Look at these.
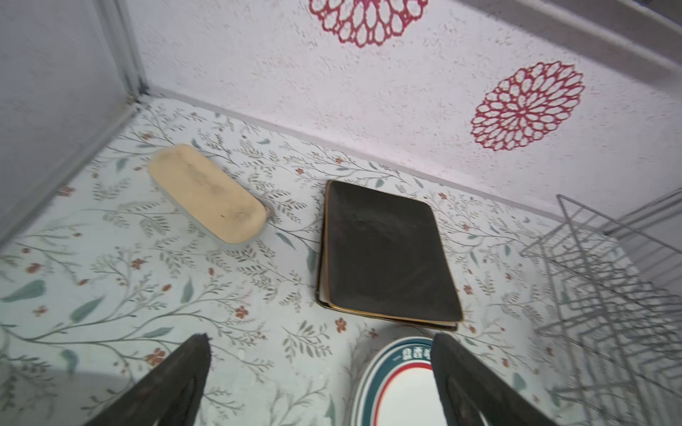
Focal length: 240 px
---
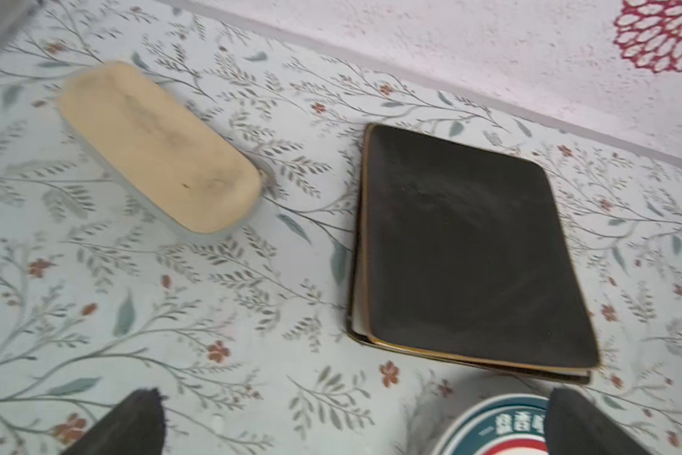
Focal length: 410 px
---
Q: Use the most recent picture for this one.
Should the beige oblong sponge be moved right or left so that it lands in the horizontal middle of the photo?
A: right
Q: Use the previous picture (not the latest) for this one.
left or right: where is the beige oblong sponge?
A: left
